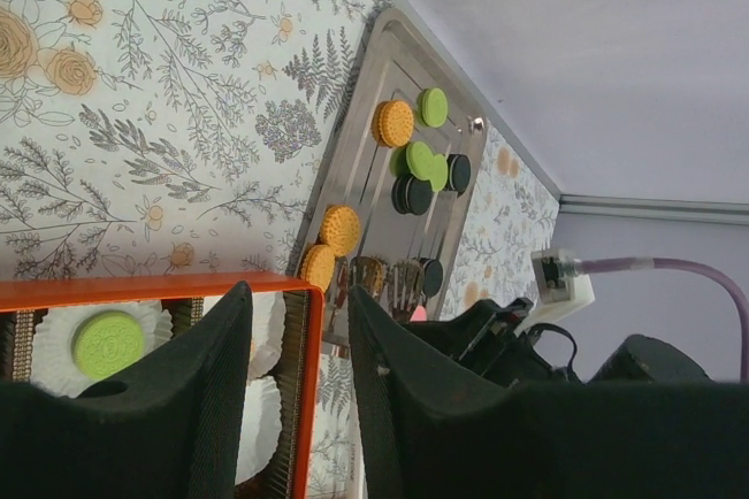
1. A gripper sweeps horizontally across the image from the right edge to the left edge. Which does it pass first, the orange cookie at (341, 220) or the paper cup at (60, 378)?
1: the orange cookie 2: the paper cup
1
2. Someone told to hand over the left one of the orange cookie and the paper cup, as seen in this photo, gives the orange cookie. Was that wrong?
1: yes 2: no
1
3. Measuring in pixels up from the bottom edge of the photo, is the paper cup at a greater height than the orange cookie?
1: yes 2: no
2
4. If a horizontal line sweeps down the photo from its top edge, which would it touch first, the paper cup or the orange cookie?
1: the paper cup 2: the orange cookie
2
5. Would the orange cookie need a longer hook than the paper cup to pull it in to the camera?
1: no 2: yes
2
